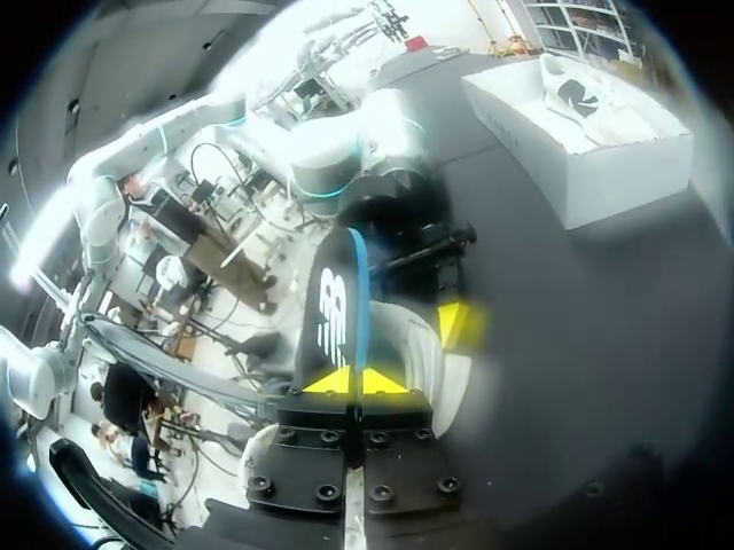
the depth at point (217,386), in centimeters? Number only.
76.2

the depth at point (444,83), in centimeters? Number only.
64.6

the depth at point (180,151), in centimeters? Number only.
363.5

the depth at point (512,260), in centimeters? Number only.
22.2

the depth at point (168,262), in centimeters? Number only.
251.3

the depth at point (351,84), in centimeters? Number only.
295.9

